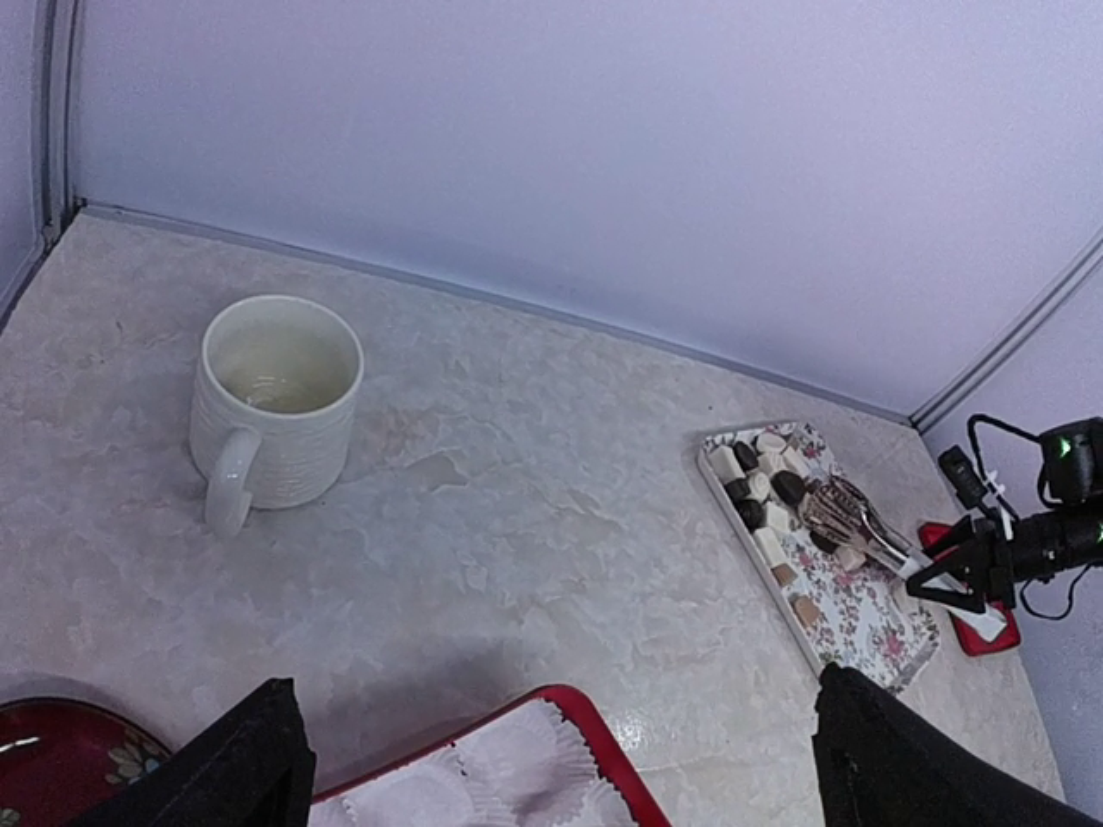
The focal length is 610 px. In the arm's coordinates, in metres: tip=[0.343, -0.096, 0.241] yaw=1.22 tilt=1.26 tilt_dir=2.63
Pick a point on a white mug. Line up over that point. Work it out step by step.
White mug: at (281, 360)
Where the gripper would land: (357, 811)
Error right in the picture ≈ -0.094 m
Error up in the picture ≈ 0.237 m
Picture right, in the arm's axes = (cos(yaw), sin(yaw)) = (cos(1.22), sin(1.22)) = (0.344, 0.939)
Picture up, in the arm's axes = (-sin(yaw), cos(yaw)) = (-0.939, 0.344)
Move = error right · picture right + error up · picture up = -0.094 · (0.344, 0.939) + 0.237 · (-0.939, 0.344) = (-0.255, -0.007) m
Goal = tip + move = (0.343, -0.096) + (-0.255, -0.007) = (0.088, -0.103) m
Distance to move = √((-0.255)² + (-0.007)²) = 0.255 m
Lined up before the move (within 0.02 m)? 0.255 ≥ 0.02, so no
